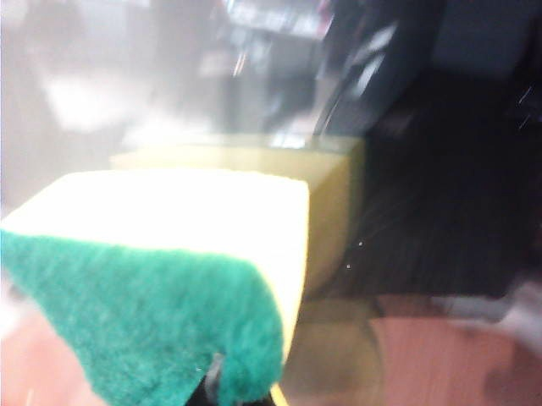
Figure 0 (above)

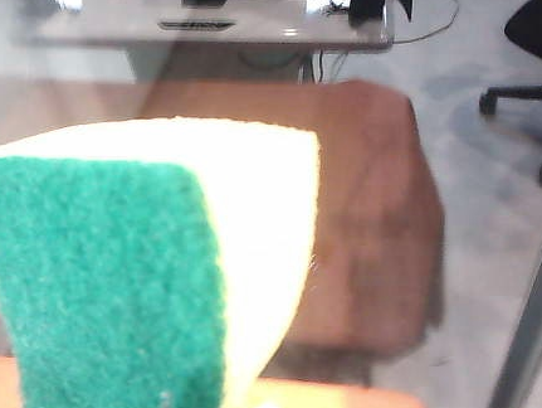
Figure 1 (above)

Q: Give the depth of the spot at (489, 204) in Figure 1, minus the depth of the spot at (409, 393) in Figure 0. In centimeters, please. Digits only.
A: 118.2
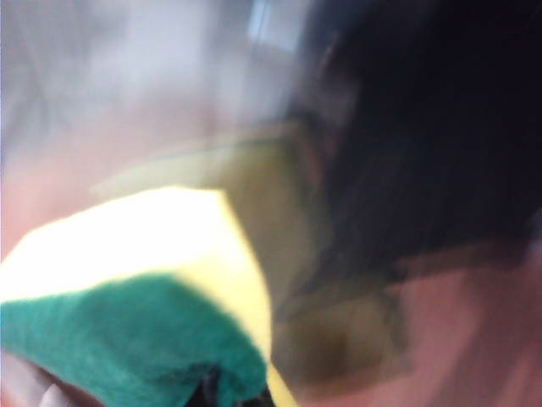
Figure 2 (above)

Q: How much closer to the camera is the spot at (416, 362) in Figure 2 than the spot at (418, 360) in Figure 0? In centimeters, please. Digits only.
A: 11.1
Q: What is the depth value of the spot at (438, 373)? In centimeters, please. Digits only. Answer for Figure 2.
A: 45.5
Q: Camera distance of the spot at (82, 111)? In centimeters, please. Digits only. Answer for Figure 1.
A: 90.2
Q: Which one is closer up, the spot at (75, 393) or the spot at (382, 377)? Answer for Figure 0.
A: spot at (75, 393)
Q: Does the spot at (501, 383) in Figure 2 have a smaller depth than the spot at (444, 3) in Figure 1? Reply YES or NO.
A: YES
